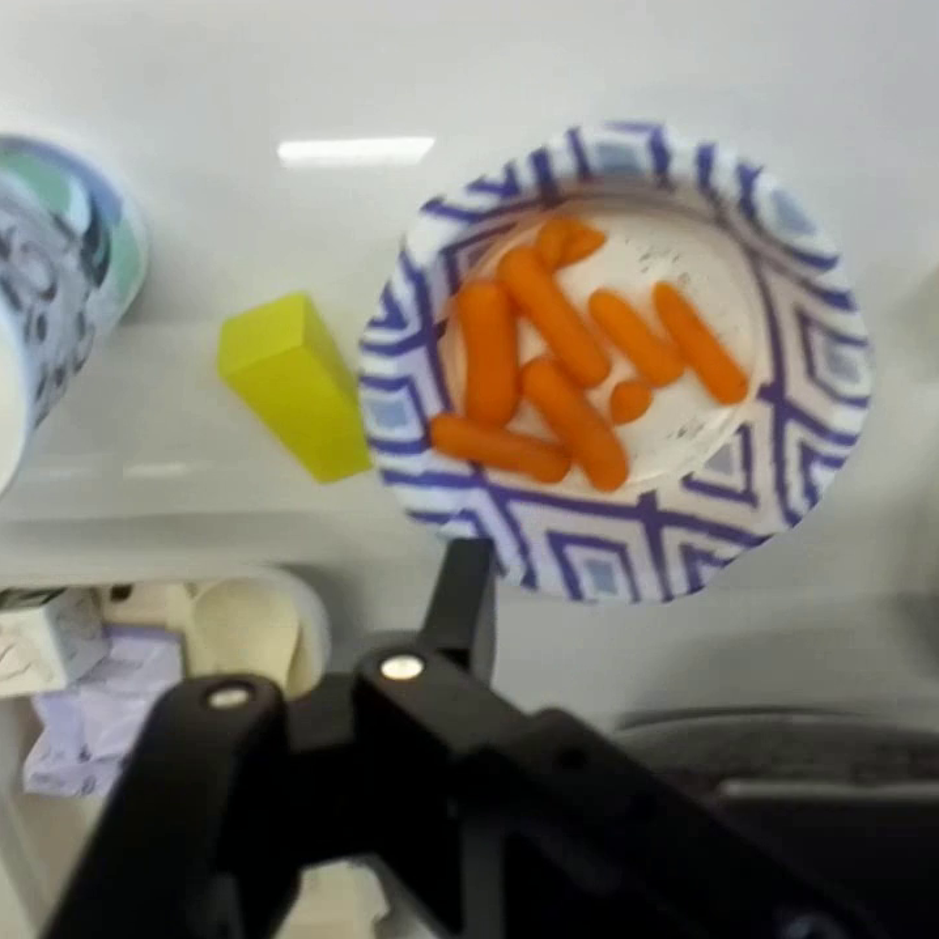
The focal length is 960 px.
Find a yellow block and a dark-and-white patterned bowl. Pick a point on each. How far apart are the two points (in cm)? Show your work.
Yellow block: at (285, 374), depth: about 29.2 cm
Dark-and-white patterned bowl: at (704, 224), depth: about 28.8 cm
Difference in the image plane: about 13.4 cm
Depth difference = 29.2 - 28.8 = 0.4 cm
Distance = sqrt(difference in the image plane^2 + depth difference^2) = sqrt(13.4^2 + 0.4^2) = 13.4 cm
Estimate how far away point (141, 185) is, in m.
0.286
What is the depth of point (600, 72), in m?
0.277
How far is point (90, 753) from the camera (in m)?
0.361
